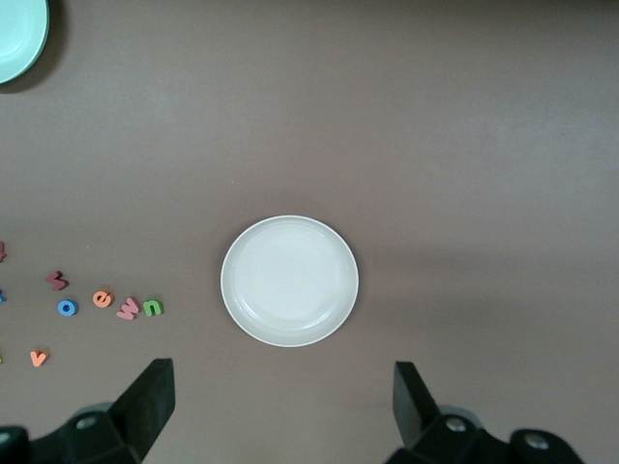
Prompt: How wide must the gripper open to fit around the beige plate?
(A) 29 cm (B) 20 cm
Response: B

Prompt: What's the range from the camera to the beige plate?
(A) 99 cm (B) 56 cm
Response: B

